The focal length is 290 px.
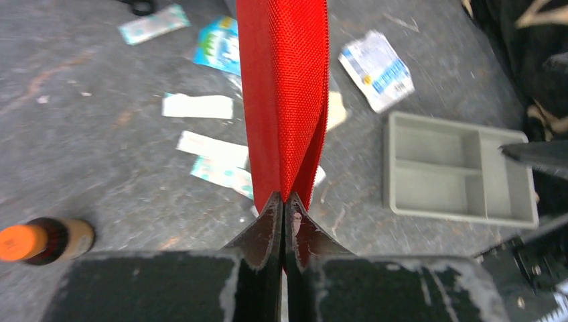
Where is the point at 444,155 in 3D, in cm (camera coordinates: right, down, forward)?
(24.3, -1.0, 44.9)

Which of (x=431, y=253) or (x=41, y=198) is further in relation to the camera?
(x=431, y=253)

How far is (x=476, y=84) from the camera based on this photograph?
496mm

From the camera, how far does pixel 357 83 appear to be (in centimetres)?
42.9

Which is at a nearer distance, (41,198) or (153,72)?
(41,198)

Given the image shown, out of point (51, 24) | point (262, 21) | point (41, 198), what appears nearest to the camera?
point (262, 21)

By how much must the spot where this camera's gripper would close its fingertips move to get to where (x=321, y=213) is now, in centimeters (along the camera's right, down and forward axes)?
(4.7, 5.1, 24.2)

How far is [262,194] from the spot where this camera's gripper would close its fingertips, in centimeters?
1.6

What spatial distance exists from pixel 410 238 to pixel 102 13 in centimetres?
53.2

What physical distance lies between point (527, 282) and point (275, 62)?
52.0cm

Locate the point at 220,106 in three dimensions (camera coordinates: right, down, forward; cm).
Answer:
(-9.4, -7.6, 39.4)

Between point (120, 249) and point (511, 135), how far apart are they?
0.577 meters

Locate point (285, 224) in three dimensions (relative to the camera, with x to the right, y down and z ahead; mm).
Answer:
(-1, 22, 102)

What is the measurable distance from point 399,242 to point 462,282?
40.9 cm

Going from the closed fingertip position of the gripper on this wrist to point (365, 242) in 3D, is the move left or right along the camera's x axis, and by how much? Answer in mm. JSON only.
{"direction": "right", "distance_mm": 107}

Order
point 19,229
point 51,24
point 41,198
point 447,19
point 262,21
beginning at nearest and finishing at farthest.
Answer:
point 262,21 → point 19,229 → point 41,198 → point 51,24 → point 447,19

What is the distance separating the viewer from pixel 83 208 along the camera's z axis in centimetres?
33.8

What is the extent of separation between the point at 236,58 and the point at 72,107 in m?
0.216

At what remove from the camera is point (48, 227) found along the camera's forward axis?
26.3cm

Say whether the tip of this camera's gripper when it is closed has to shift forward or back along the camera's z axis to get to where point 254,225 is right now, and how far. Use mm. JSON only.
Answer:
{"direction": "back", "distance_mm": 51}

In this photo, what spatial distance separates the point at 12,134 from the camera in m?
0.341

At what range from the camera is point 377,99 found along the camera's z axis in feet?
1.412

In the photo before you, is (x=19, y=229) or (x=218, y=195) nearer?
(x=19, y=229)

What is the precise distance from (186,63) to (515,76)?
0.550 metres

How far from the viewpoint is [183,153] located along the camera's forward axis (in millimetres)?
374

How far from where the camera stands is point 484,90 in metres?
0.497

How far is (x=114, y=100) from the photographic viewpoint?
372 mm
